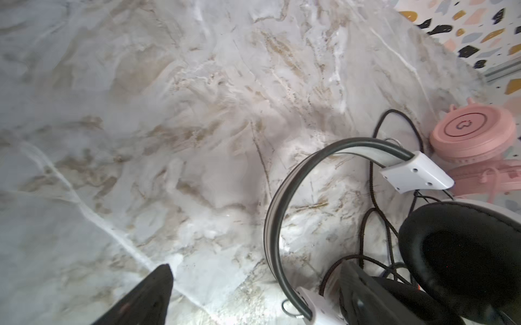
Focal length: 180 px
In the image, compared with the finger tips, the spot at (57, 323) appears lower.
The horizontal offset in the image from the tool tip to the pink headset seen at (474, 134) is 36 cm right.
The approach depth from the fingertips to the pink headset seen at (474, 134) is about 23 cm.
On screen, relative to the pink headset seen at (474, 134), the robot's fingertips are lower.
